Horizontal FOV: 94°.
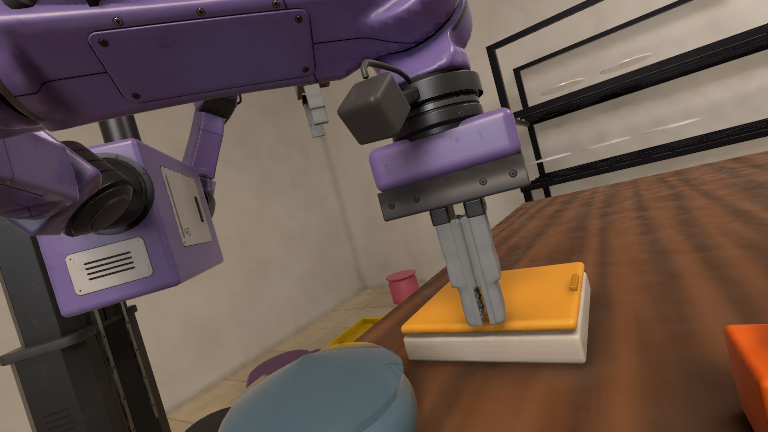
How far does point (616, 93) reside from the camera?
2432 mm

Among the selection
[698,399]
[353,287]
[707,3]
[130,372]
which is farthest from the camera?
[353,287]

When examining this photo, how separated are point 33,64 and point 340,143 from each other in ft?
12.228

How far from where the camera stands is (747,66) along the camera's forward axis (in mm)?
2173

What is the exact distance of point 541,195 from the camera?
9.500 feet

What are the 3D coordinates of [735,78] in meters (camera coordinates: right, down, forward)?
(2.175, -0.851, 2.208)

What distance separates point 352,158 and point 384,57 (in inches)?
141.38

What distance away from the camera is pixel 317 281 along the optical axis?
343.7cm

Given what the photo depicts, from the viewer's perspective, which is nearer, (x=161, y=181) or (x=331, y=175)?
(x=161, y=181)

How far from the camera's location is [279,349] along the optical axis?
279.2 cm

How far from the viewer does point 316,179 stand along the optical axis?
3.718 metres

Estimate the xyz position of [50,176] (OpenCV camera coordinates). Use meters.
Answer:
(-0.327, -0.039, 0.350)

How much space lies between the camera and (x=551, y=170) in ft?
9.270

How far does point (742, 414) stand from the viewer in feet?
0.514

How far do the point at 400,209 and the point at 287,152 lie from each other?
3.407 m

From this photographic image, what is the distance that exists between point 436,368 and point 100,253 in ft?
1.787

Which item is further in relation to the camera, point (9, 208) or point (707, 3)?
point (707, 3)

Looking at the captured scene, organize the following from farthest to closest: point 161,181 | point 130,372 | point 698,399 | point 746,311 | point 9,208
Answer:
1. point 130,372
2. point 161,181
3. point 9,208
4. point 746,311
5. point 698,399

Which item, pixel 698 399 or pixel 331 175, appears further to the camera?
pixel 331 175

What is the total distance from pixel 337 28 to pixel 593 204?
762 millimetres

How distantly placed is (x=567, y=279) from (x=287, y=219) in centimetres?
316.7

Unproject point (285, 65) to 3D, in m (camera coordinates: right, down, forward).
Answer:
(-0.060, -0.092, 0.219)

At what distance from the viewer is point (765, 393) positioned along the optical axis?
0.395 ft
